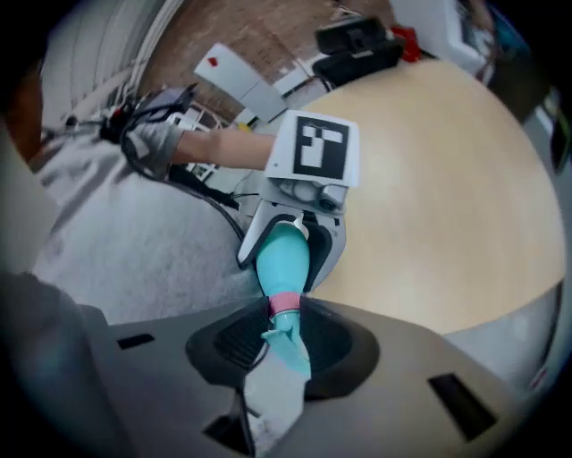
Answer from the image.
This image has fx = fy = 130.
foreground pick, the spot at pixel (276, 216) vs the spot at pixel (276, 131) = spot at pixel (276, 216)
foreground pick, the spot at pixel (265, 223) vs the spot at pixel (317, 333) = spot at pixel (317, 333)
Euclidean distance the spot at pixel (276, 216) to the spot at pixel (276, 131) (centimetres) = 252.1
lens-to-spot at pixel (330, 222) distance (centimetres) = 14.7
